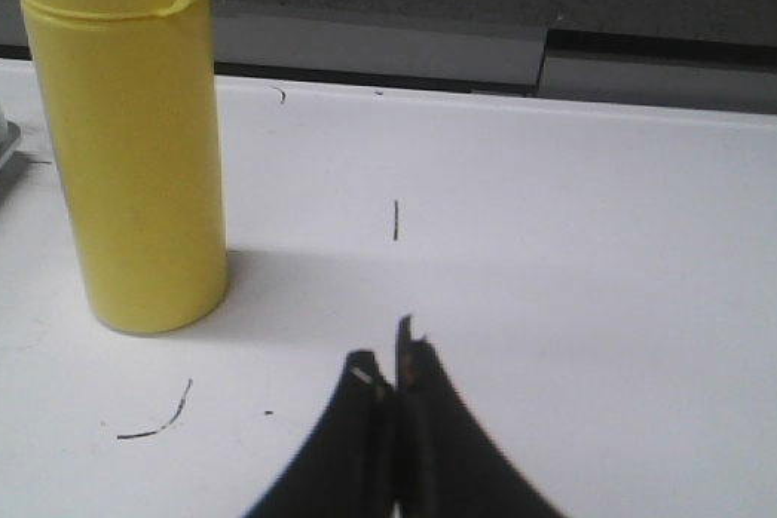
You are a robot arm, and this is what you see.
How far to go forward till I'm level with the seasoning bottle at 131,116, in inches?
The seasoning bottle at 131,116: 6.0 inches.
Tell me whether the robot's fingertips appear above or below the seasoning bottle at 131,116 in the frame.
In the frame, the robot's fingertips are below the seasoning bottle at 131,116.
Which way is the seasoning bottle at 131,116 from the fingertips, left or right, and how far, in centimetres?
Approximately 9.0 centimetres to the left.
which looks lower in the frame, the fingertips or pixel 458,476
Pixel 458,476 is lower in the frame.
